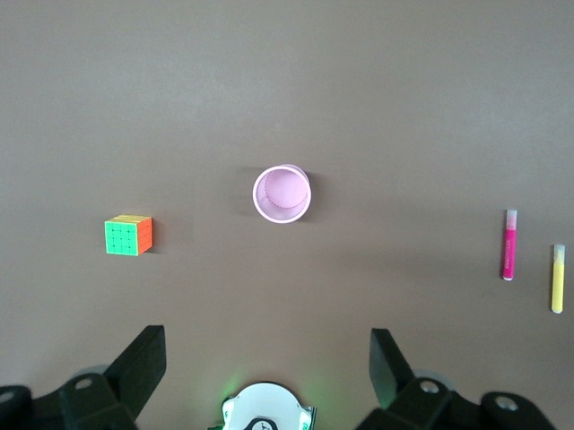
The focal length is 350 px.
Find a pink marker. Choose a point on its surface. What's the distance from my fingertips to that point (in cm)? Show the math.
Where the fingertips would meet: pixel (267, 350), depth ≈ 16.4 cm
Pink marker: pixel (511, 214), depth ≈ 61.3 cm
Forward = object depth − fingertip depth = 61.3 − 16.4 = 44.9 cm
Right of the fingertips ≈ 40.6 cm
Down from the fingertips ≈ -7.0 cm
Total distance = √(forward² + right² + down²) = √(44.9² + 40.6² + (-7.0)²) = 60.9 cm
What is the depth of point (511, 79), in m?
0.568
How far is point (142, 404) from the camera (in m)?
0.128
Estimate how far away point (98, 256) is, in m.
0.688
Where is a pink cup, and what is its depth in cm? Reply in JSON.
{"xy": [282, 188], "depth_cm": 62.7}
